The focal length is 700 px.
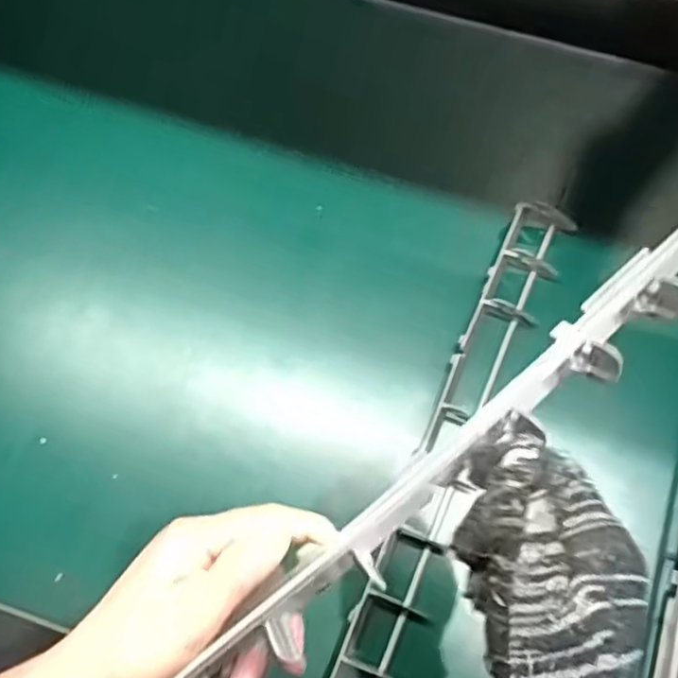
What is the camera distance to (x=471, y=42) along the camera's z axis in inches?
26.72

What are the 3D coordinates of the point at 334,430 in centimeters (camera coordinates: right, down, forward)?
(-0.4, 6.9, 52.9)

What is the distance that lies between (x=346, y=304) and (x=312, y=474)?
138 millimetres

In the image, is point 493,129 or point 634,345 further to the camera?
point 493,129

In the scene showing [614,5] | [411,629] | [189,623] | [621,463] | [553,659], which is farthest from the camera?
[614,5]

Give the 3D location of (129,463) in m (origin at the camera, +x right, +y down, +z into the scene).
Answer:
(-0.160, 0.094, 0.533)

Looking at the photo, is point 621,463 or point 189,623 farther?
point 621,463

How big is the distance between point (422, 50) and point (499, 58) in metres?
0.077

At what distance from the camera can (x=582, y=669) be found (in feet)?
0.841

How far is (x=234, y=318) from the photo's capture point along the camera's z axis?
1.854ft

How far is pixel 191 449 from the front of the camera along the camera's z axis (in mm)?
535

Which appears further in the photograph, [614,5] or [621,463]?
[614,5]

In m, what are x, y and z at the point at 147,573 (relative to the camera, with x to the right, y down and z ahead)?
(-0.083, 0.101, 0.306)

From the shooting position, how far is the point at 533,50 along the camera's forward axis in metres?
0.663

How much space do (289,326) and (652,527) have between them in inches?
12.31

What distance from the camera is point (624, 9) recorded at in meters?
0.668

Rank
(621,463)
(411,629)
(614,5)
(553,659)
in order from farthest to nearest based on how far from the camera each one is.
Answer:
(614,5), (621,463), (411,629), (553,659)

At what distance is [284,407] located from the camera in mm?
539

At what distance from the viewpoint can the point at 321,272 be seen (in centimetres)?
57.2

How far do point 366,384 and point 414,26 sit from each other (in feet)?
1.233

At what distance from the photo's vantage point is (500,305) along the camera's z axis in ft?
1.779

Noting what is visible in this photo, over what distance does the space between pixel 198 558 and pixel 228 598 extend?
0.021 metres

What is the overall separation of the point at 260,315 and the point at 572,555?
0.347 meters
